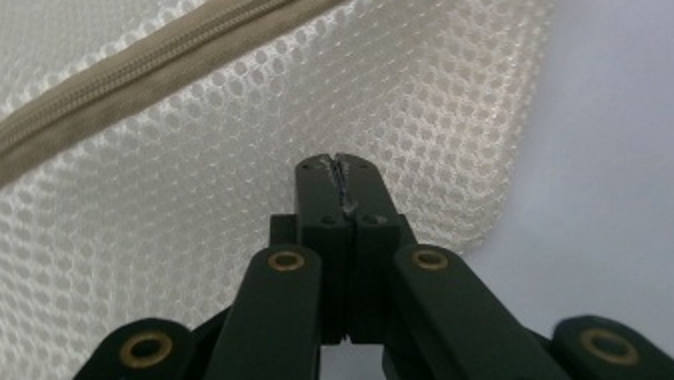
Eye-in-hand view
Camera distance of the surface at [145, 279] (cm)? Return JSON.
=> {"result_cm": 12.6}
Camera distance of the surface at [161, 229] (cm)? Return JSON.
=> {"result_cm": 12.5}
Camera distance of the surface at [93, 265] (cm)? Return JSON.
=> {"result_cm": 12.2}
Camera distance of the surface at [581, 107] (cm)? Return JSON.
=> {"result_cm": 14.6}
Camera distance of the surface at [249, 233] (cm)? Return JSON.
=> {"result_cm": 13.1}
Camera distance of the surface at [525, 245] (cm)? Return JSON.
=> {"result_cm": 14.4}
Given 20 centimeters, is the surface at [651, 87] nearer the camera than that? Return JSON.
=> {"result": true}
